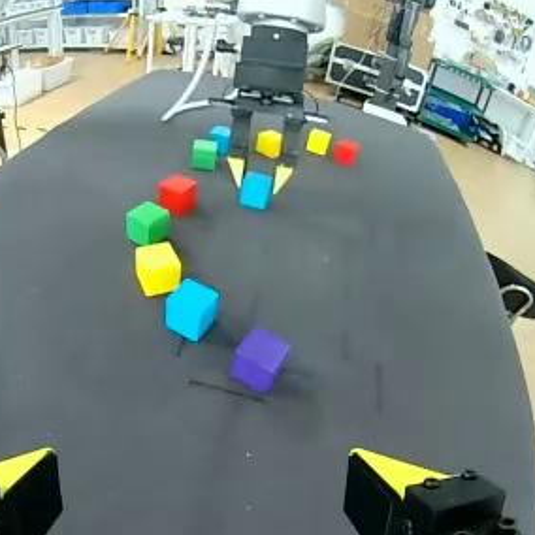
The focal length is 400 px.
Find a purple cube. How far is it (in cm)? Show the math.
Position in the image: (262, 353)
Edge pixels: (246, 383), (271, 334)
Apparent span = √((271 − 246)² + (383 − 334)²) = 55 px
True span ≈ 3.9 cm
Depth = focal length × true span / apparent span = 400 × 3.9 / 55 = 28.4 cm
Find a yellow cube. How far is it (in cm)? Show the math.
Position in the image: (157, 264)
Edge pixels: (154, 245), (162, 292)
Apparent span = √((162 − 154)² + (292 − 245)²) = 48 px
True span ≈ 3.9 cm
Depth = focal length × true span / apparent span = 400 × 3.9 / 48 = 32.5 cm
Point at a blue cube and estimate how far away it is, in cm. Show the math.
Position in the image: (191, 311)
Edge pixels: (178, 334), (203, 285)
Apparent span = √((203 − 178)² + (334 − 285)²) = 55 px
True span ≈ 4.2 cm
Depth = focal length × true span / apparent span = 400 × 4.2 / 55 = 30.5 cm
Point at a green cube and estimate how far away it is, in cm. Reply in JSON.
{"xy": [149, 221], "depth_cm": 35.9}
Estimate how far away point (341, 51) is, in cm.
248.6
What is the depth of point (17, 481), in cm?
8.1
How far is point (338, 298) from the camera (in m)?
0.355
